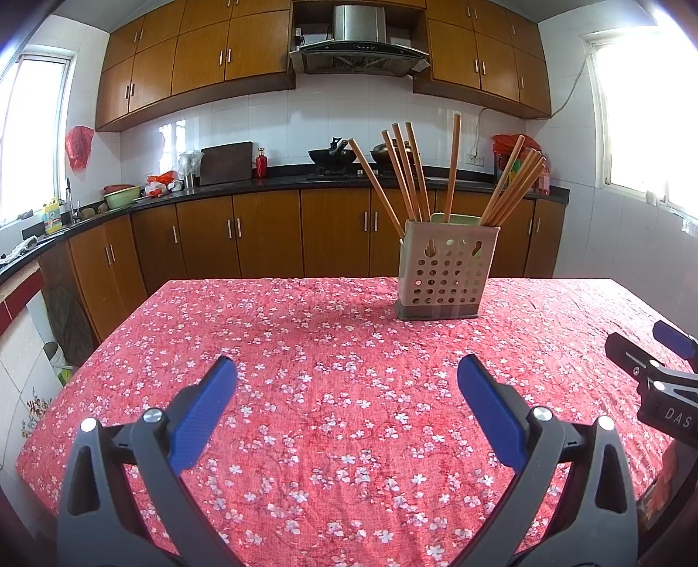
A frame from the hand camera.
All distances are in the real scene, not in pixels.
The spot at pixel (x=503, y=83) lies at a distance from the spot at pixel (x=282, y=236) of about 1.90 m.
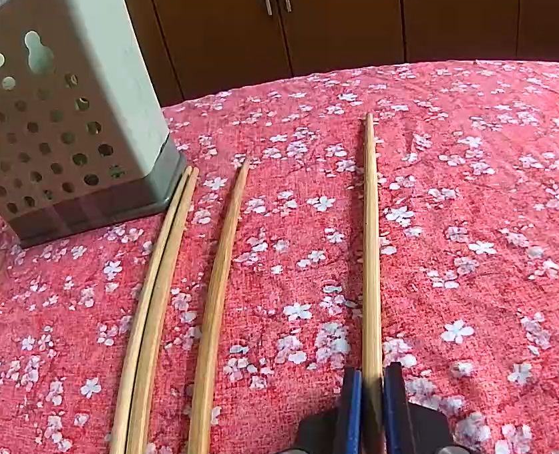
The spot at pixel (x=53, y=225) lies at a distance from the spot at pixel (x=188, y=440) of about 0.18 m.
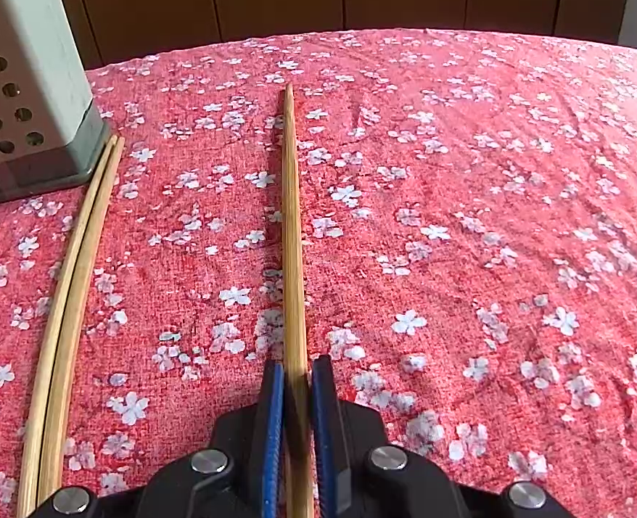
The spot at pixel (x=415, y=39) lies at a distance from the spot at pixel (x=559, y=300) of about 0.23 m.
